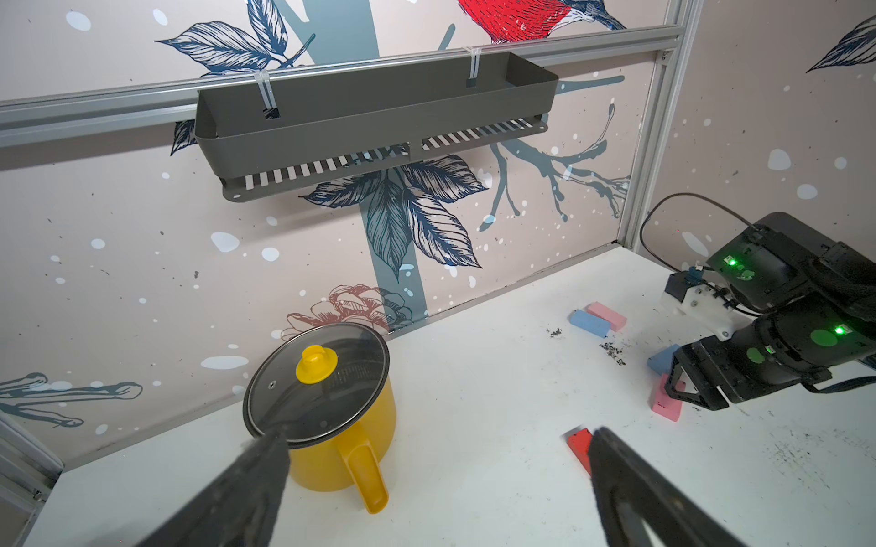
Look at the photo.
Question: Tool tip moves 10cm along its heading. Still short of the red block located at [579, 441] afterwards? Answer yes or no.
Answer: yes

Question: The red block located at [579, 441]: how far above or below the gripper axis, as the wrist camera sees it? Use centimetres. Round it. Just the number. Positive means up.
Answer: -28

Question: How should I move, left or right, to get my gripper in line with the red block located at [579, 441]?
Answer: right

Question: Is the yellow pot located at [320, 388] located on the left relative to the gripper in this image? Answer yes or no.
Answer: yes

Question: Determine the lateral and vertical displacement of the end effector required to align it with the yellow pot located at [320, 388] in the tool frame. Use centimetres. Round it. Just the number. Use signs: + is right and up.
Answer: [-13, -19]

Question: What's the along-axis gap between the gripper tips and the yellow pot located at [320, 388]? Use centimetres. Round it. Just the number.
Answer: 19

